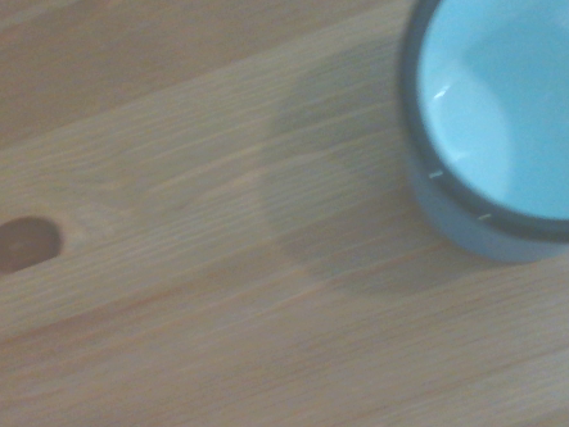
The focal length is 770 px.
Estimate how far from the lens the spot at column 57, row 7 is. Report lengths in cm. 30.9 cm
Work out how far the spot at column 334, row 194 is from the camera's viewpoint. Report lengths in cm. 28.2 cm
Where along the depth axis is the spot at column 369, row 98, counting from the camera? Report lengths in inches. 11.3 in
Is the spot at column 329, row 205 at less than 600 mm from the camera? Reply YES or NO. YES
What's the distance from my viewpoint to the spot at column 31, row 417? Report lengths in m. 0.280 m
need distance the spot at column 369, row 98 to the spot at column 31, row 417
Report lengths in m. 0.168 m
